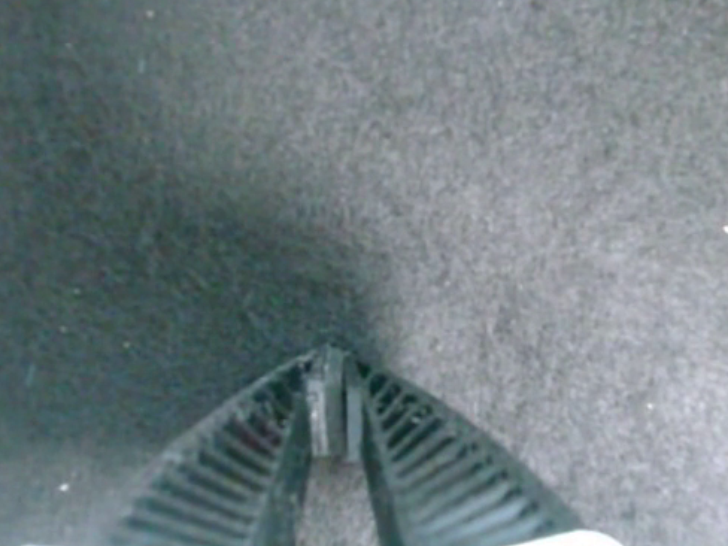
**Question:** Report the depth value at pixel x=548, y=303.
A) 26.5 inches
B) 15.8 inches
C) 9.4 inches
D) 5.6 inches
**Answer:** D

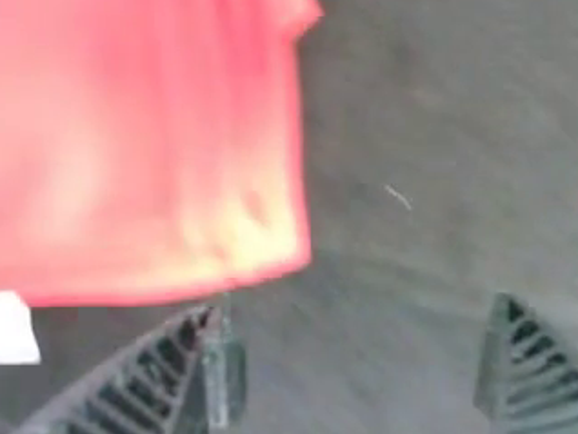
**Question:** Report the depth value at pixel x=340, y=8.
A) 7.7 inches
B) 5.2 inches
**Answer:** A

